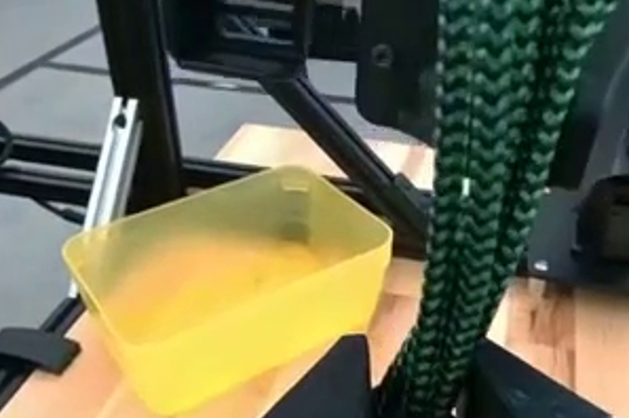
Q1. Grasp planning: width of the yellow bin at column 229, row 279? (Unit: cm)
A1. 18.7 centimeters, roughly.

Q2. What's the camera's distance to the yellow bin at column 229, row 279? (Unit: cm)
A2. Looks like 50.2 centimeters.

